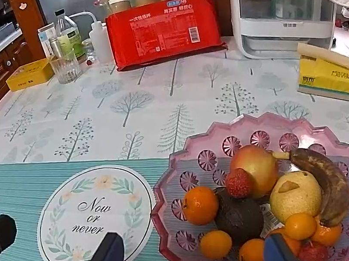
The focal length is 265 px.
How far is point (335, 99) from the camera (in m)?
0.477
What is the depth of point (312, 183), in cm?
29.0
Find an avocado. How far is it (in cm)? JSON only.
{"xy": [238, 216], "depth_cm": 28.7}
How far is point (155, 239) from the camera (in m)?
0.339
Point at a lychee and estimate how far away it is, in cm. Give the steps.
Position in the image: (239, 183)
Edge pixels: (224, 183), (254, 183)
Size in the image = 254 - 224 = 30 px
True size: about 3.3 cm
Depth = focal length * true size / size in the image = 265 * 3.3 / 30 = 29.1 cm
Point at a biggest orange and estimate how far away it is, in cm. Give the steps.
Position in the image: (200, 205)
Edge pixels: (195, 187), (205, 224)
Size in the image = sqrt((205 - 195)^2 + (224 - 187)^2) = 38 px
True size: about 4.3 cm
Depth = focal length * true size / size in the image = 265 * 4.3 / 38 = 30.0 cm
